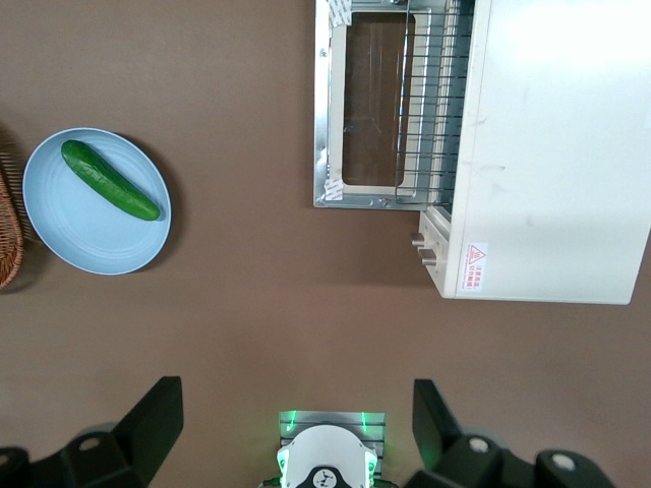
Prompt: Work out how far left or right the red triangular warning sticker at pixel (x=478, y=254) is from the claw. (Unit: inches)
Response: Right: 6in

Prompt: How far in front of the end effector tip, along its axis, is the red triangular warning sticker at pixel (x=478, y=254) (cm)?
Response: 25cm

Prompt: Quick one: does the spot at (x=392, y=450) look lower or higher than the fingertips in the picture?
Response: Lower

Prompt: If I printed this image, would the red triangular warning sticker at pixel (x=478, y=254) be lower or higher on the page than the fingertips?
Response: Higher

